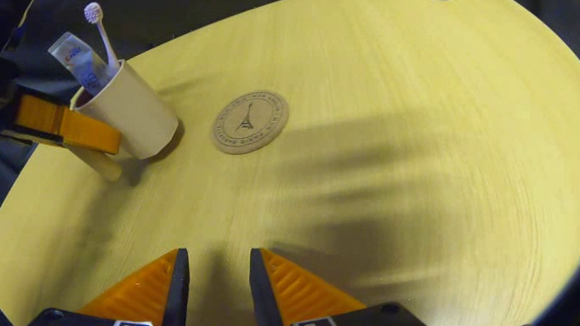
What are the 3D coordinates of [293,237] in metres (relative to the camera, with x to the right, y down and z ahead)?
(0.005, 0.061, 0.195)

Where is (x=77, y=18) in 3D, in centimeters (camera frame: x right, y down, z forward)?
(-44.8, -36.7, 38.6)

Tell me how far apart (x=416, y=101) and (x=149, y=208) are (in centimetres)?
28.6

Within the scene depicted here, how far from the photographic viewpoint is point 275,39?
36.7 centimetres

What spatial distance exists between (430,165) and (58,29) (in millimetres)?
758

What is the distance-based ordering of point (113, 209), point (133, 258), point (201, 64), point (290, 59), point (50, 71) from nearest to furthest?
point (133, 258) < point (113, 209) < point (290, 59) < point (201, 64) < point (50, 71)

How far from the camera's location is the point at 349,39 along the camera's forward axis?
12.21 inches

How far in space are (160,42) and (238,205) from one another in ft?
1.692

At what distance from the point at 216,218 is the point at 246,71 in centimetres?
22.4

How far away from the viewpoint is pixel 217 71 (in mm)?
366

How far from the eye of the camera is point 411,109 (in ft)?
0.735

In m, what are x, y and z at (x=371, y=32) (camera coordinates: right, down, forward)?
(0.116, -0.177, 0.303)

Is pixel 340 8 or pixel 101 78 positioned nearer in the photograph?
pixel 101 78

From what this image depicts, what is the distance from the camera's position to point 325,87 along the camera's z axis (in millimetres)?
275

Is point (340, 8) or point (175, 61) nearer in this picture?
point (340, 8)

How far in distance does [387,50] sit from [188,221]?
29.1 cm

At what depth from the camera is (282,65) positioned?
0.324m

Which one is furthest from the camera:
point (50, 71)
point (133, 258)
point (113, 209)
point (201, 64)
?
point (50, 71)

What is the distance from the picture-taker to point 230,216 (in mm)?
221

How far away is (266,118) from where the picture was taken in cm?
27.2

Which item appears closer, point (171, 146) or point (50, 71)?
point (171, 146)

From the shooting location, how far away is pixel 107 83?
21.0cm

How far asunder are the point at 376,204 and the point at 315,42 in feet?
0.832
